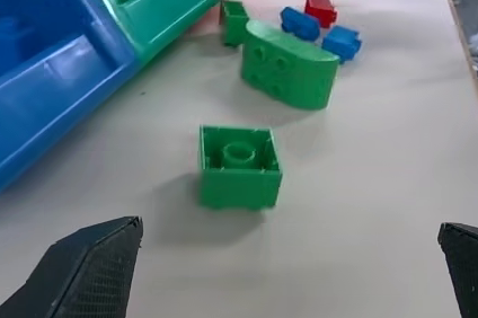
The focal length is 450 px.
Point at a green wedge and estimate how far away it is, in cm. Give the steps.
Position in the image: (290, 62)
Edges: (242, 48), (332, 88)
Size in the image = sqrt((332 - 242)^2 + (88 - 48)^2) = 98 px
Physical size: about 5.7 cm
Distance from the camera = focal length * physical size / size in the image = 450 * 5.7 / 98 = 26.2 cm
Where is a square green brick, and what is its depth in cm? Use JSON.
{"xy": [239, 164], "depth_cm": 17.7}
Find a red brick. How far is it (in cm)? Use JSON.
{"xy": [321, 10], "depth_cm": 34.1}
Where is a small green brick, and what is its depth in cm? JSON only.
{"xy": [232, 21], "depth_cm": 28.9}
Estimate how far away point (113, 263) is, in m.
0.084
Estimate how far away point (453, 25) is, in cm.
41.4
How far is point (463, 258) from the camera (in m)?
0.093
